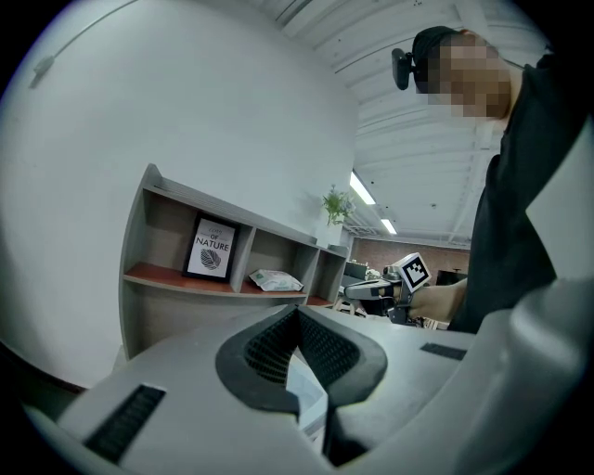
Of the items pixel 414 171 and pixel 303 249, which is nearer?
pixel 303 249

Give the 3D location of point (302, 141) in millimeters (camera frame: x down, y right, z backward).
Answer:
(-507, 34, -653)

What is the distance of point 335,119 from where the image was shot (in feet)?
2.739

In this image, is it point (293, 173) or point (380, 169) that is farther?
point (380, 169)

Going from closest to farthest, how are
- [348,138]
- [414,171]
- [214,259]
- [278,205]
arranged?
1. [214,259]
2. [278,205]
3. [348,138]
4. [414,171]

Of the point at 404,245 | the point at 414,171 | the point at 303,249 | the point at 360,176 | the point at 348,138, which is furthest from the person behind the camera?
the point at 404,245

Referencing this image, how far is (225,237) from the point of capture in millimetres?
452

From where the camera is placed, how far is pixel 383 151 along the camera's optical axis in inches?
64.53

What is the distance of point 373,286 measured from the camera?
0.276 meters

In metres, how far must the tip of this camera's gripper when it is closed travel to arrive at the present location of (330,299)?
0.740

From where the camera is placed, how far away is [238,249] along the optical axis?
1.476ft

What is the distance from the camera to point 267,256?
59.1 cm

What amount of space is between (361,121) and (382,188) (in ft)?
5.295

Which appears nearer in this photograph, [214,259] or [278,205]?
[214,259]

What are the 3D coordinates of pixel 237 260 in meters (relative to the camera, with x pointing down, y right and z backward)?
(0.073, -0.189, -0.432)

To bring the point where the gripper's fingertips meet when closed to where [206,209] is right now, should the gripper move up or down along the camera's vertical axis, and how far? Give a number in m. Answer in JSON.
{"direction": "up", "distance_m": 0.125}

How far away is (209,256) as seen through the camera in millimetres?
410

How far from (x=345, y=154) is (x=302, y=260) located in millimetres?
863

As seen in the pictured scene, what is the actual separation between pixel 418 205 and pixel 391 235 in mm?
2362

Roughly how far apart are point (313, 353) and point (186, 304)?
520 millimetres

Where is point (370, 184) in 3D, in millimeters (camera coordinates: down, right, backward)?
(-1087, 1520, -2540)

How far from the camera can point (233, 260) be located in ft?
1.500

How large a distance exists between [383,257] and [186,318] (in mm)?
5797

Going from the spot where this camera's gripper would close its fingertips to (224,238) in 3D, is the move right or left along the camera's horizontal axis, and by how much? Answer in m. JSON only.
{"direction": "left", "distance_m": 0.252}

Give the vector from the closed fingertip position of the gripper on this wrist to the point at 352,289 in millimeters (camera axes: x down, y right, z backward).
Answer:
(65, 120, -184)

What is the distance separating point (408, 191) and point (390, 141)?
4.384 ft

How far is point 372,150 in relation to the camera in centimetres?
171.1
